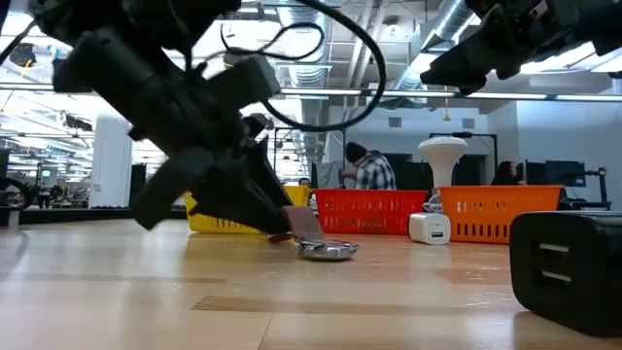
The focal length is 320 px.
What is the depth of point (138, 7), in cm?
21.7
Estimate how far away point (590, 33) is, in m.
0.332
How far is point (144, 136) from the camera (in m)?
0.253
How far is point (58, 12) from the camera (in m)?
0.240
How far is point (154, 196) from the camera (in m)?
0.183
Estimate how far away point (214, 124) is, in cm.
23.2
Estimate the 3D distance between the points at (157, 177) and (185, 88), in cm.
8.6
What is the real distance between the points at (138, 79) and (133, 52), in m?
0.020
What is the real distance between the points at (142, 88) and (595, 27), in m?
0.438
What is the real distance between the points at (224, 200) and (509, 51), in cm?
30.0
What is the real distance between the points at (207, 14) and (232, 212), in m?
0.149
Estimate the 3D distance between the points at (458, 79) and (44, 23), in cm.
39.9
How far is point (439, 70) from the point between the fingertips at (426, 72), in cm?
2.1
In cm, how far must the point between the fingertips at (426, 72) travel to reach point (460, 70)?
3.5
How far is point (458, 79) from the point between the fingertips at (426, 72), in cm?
4.6
